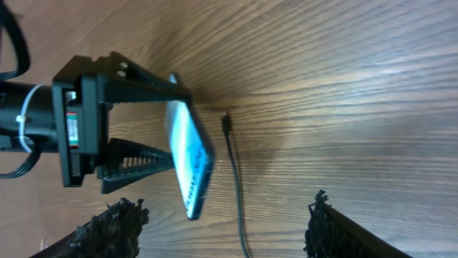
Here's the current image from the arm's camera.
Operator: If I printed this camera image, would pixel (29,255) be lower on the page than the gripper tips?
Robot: yes
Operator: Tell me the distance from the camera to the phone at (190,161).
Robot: 195 millimeters
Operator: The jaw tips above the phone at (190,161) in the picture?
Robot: no
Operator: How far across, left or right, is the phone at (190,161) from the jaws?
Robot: left 31 millimeters
